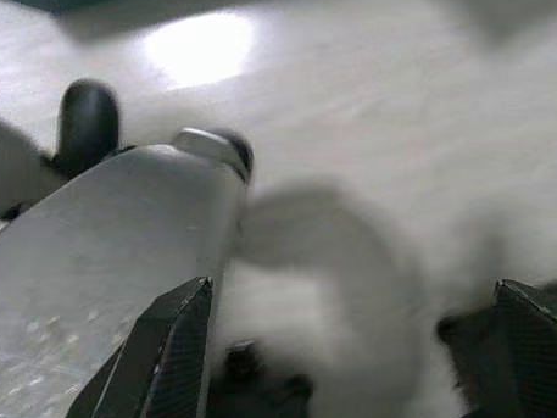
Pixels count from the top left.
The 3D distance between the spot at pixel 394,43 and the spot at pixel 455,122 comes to 0.12 meters.
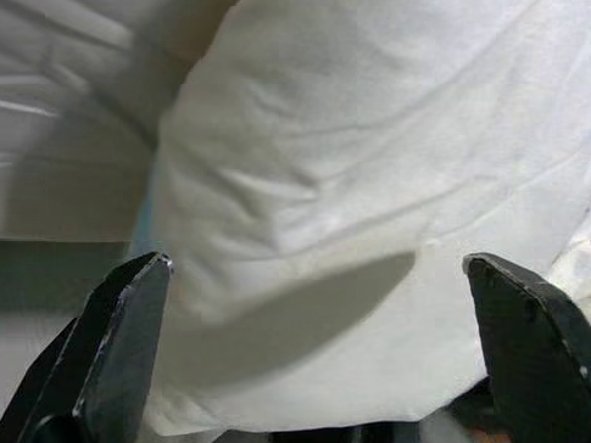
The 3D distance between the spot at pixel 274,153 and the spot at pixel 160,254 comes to 0.03 meters.
